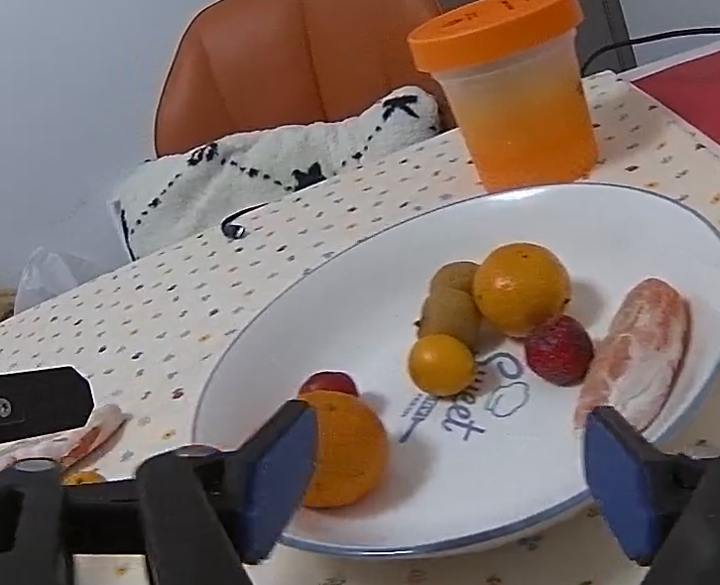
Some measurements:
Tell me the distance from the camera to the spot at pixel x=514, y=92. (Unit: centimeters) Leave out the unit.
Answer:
39.0
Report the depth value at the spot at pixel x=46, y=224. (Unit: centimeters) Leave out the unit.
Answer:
183.6
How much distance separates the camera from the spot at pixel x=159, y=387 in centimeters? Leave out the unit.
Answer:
39.8
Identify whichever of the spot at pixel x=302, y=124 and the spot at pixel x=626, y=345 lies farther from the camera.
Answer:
spot at pixel x=302, y=124
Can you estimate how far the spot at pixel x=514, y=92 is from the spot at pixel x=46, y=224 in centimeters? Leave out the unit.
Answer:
171.4
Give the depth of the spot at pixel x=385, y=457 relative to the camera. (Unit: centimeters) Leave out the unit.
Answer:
24.9
